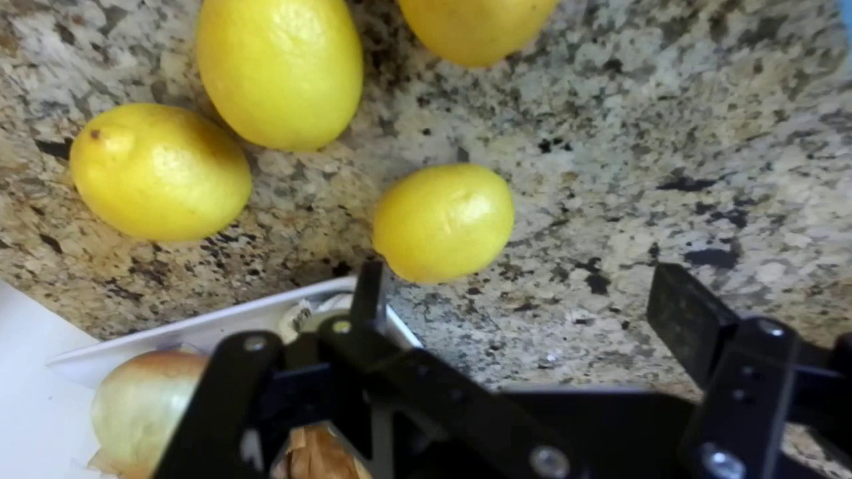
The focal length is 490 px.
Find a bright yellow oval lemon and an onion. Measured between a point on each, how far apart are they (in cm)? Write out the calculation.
Bright yellow oval lemon: at (279, 55), depth: about 15.5 cm
Onion: at (143, 394), depth: about 31.6 cm
Offset across the image: about 21.0 cm
Depth offset = 31.6 - 15.5 = 16.1 cm
Straight-line distance = sqrt(offset across the image^2 + depth offset^2) = sqrt(21.0^2 + 16.1^2) = 26.5 cm
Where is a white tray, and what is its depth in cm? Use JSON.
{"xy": [84, 364], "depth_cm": 35.9}
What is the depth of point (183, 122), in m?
0.207
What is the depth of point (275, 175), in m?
0.259
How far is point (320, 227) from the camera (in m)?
0.286
